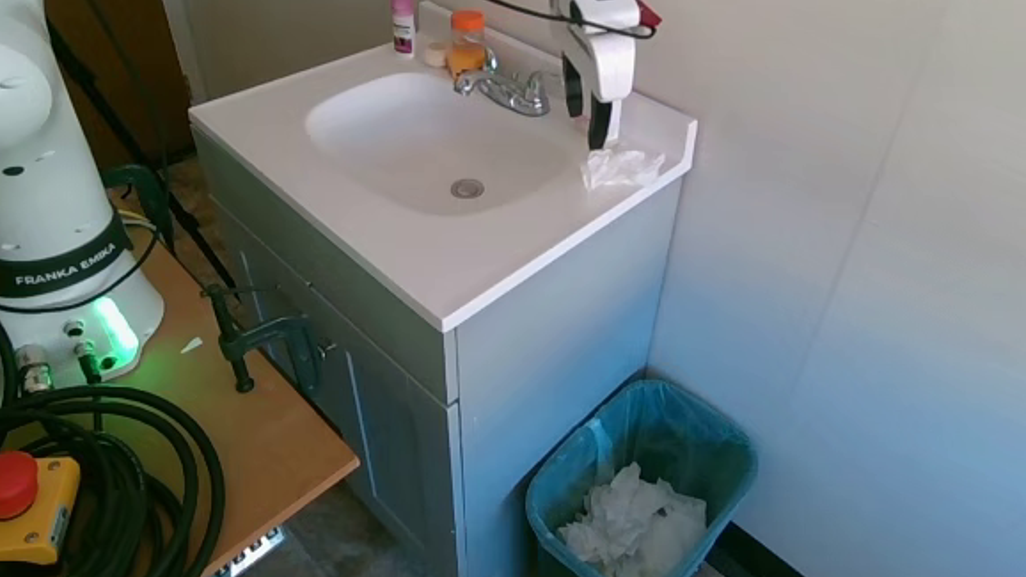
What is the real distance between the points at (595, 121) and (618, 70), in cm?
9.8
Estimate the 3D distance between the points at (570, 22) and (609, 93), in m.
0.10
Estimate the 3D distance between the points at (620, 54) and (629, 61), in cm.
1.4
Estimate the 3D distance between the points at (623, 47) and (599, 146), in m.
0.16
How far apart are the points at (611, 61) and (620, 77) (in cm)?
2.2
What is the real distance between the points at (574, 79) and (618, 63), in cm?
16.2
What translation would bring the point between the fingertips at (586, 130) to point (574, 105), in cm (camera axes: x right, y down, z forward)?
-1.5, -3.5, 2.1
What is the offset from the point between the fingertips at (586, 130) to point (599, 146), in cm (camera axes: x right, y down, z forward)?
1.3, 2.4, -3.9
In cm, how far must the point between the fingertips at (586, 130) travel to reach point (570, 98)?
5.0
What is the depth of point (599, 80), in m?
0.75
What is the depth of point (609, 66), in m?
0.75
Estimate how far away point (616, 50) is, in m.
0.74
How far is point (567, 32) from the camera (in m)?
0.84
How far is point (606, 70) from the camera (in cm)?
74.7
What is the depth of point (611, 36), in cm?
73.9
